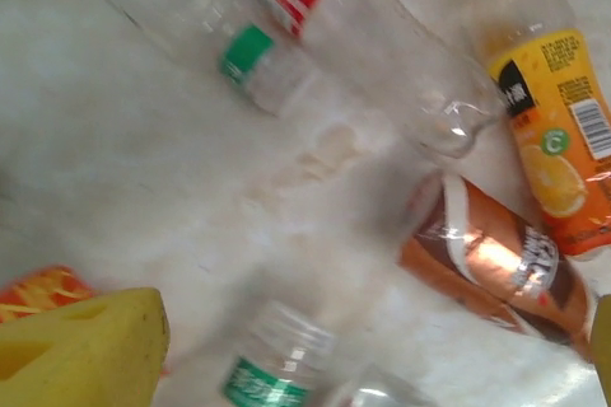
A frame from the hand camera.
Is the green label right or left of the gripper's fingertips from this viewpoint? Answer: left
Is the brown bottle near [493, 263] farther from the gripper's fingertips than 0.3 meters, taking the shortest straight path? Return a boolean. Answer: False
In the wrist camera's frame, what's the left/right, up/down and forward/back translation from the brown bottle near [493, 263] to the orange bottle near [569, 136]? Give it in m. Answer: right 0.049, up 0.063, forward 0.027
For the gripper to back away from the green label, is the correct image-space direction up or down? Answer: up
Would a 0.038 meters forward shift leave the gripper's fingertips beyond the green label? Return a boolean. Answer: False
